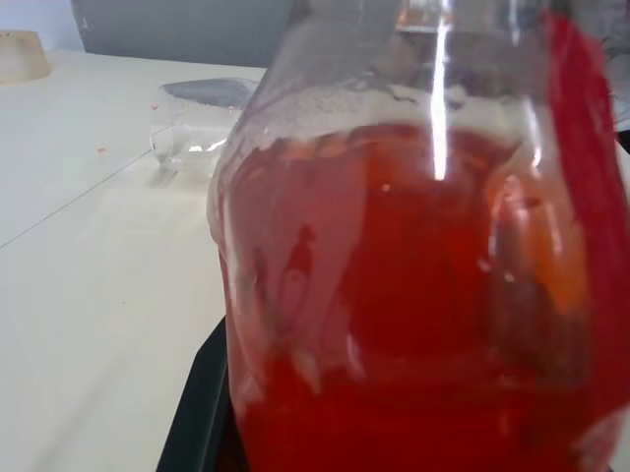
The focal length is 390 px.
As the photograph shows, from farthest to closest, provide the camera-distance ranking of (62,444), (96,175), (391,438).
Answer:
1. (96,175)
2. (62,444)
3. (391,438)

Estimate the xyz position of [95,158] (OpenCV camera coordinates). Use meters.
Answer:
(-0.182, -0.066, 0.318)

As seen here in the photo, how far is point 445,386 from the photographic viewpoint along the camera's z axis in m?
0.08

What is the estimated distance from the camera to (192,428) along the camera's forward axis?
6.0 cm

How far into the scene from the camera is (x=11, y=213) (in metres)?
0.26

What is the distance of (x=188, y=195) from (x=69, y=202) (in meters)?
0.08

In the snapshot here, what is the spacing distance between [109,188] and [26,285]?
0.333 feet

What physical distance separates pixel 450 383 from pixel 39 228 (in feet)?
0.87

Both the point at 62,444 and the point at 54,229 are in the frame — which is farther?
the point at 54,229

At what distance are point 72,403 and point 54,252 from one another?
110 mm

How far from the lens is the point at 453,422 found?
7.0cm

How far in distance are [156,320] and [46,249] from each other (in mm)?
100

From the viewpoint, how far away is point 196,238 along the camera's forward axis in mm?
236

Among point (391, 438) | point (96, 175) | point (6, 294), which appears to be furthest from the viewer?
point (96, 175)

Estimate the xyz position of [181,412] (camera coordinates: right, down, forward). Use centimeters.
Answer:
(-2.2, 2.9, 6.3)

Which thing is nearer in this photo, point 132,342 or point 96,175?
point 132,342

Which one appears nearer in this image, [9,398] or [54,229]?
[9,398]

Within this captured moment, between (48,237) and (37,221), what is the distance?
0.076 ft

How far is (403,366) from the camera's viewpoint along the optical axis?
3.30 inches

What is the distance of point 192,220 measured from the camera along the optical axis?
0.25 m

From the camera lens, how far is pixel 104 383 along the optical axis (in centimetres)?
15.8

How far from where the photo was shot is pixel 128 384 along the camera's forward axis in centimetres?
15.8

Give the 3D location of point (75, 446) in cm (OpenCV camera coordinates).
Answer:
(-8.7, 7.6, 13.8)
